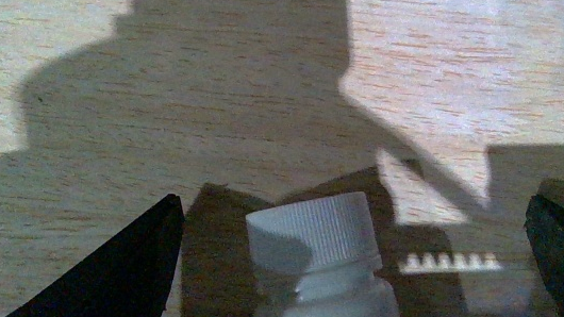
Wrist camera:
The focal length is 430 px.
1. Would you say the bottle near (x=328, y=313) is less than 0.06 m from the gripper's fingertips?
Yes.
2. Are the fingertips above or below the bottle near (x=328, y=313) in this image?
Above.
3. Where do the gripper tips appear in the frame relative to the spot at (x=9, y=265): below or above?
Above.
